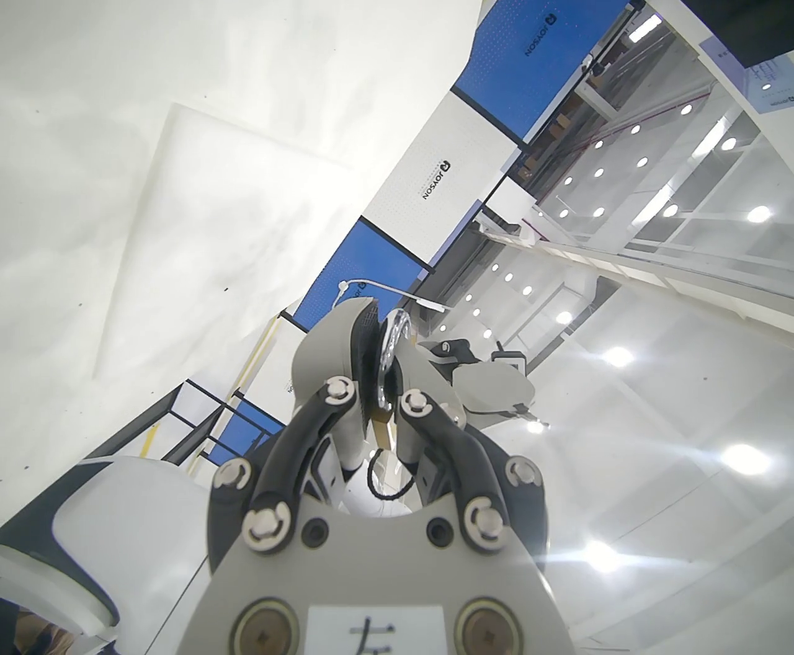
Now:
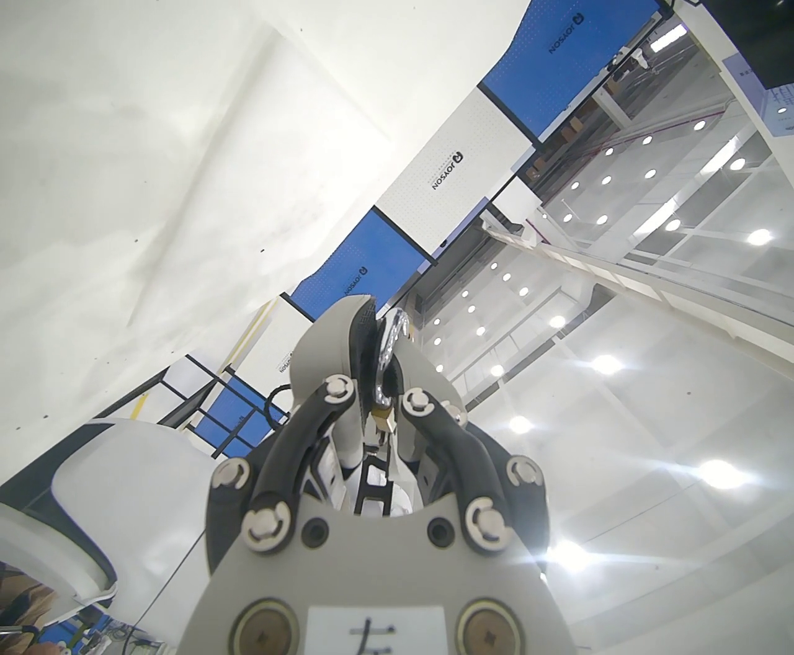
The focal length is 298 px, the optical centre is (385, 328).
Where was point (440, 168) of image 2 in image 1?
[428, 178]
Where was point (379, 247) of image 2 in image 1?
[376, 260]
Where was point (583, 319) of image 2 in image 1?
[590, 313]
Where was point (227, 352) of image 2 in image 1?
[235, 376]
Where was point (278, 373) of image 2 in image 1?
[287, 392]
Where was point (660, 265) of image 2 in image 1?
[662, 251]
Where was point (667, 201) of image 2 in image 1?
[662, 187]
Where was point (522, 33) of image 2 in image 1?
[497, 39]
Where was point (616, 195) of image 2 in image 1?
[611, 186]
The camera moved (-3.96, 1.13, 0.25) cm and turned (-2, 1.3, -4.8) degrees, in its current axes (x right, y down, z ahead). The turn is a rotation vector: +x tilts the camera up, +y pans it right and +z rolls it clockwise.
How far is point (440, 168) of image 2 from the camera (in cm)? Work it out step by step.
In image 1: (428, 178)
Lens distortion: small
Without the rotation = (428, 178) rotated by (2, -1.3, 4.8) degrees = (435, 169)
Shift in x = 435 − 440 = -5 px, too small to triangulate
Depth ≈ 292.1 cm
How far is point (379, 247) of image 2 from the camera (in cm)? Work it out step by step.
In image 1: (376, 260)
Lens distortion: small
Without the rotation = (376, 260) rotated by (2, -1.3, 4.8) degrees = (375, 248)
Shift in x = 375 − 379 = -4 px, too small to triangulate
Depth ≈ 334.8 cm
